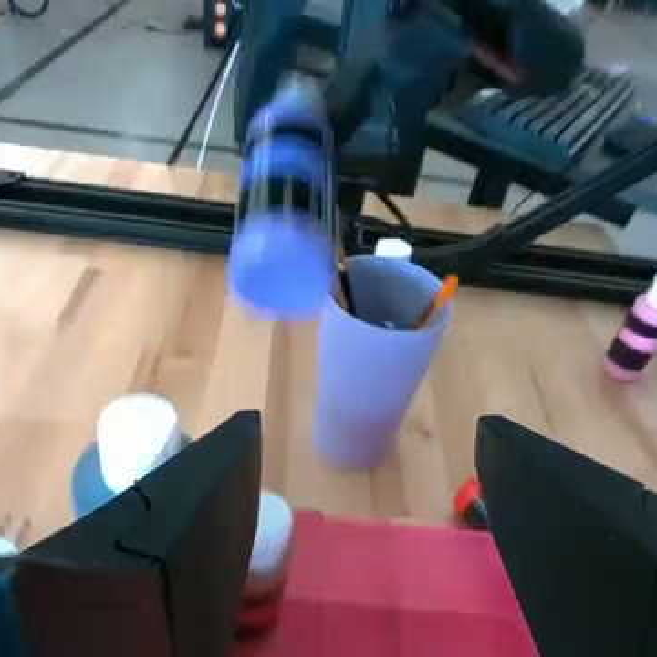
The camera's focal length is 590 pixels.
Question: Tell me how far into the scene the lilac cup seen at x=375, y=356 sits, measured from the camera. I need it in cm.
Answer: About 33.5 centimetres.

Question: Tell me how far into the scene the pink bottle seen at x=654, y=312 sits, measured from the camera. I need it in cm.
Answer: About 47.7 centimetres.

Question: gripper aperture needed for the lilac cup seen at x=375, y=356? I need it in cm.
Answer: Just about 6.6 centimetres.

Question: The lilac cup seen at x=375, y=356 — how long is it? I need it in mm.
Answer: 142 millimetres or so.

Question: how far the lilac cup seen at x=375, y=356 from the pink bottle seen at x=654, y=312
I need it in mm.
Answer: About 281 millimetres apart.

